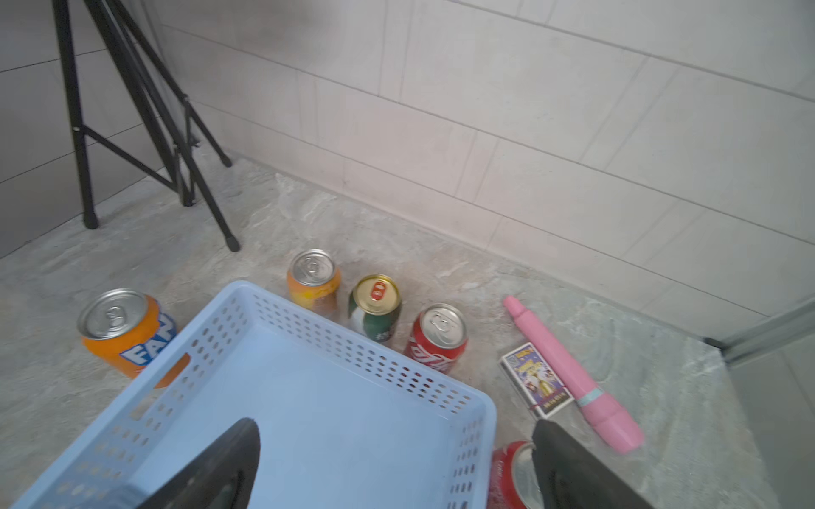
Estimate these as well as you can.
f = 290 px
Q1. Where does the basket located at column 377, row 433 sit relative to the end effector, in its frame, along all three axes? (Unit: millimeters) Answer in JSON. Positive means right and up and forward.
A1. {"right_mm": -23, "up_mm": -234, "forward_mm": 165}

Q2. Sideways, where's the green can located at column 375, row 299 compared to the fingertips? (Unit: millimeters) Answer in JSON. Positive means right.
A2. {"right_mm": -26}

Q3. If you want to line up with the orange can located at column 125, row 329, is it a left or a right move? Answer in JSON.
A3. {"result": "left"}

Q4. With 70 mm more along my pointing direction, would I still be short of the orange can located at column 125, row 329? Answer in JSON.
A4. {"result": true}

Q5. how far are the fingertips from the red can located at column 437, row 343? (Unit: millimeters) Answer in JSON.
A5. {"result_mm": 219}

